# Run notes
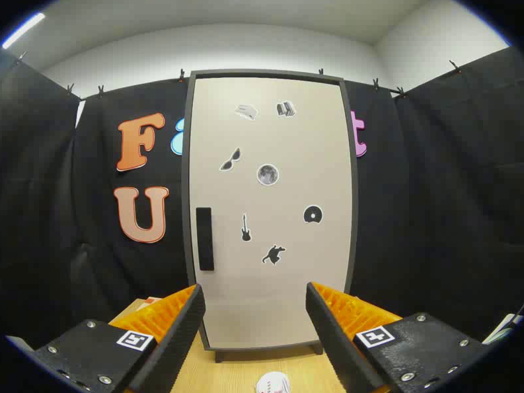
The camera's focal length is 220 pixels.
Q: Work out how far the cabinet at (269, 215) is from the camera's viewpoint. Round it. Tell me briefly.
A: The cabinet at (269, 215) sits about 44 cm away.
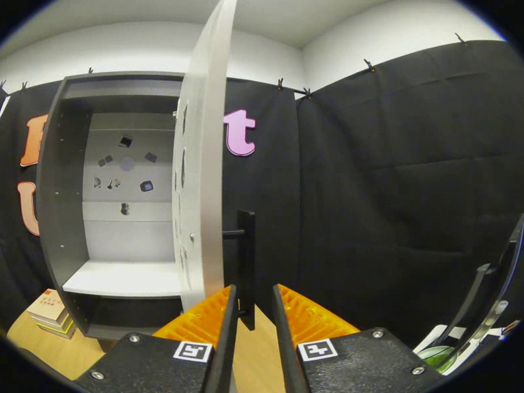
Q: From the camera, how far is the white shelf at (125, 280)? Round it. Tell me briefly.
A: I'd estimate 46 cm.
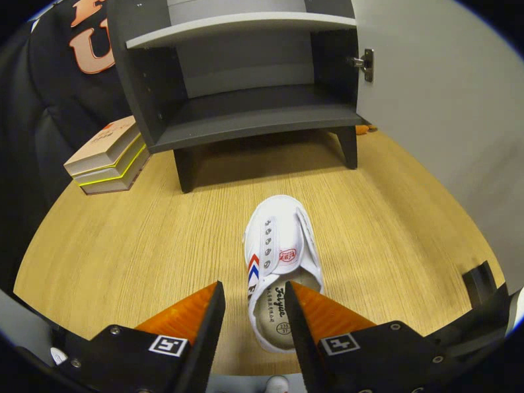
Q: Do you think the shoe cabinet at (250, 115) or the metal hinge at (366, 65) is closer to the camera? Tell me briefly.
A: The metal hinge, it seems.
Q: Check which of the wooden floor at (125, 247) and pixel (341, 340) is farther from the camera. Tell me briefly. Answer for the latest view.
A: The wooden floor at (125, 247), it's more distant.
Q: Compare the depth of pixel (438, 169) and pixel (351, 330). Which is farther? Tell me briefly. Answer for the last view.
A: It would be pixel (438, 169).
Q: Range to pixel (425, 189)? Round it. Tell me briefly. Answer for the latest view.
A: Its depth is about 31 cm.
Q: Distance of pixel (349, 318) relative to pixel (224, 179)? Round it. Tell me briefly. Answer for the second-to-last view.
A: Best guess: 110 cm.
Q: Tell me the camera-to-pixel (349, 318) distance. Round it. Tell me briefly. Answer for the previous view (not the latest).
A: 93 cm.
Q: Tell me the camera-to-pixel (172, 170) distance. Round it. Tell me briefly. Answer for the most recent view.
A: Approximately 45 cm.
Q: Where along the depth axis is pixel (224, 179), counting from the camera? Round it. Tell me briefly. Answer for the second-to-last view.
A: 110 cm, roughly.
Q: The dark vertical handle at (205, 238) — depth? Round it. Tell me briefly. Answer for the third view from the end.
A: The depth is 42 cm.
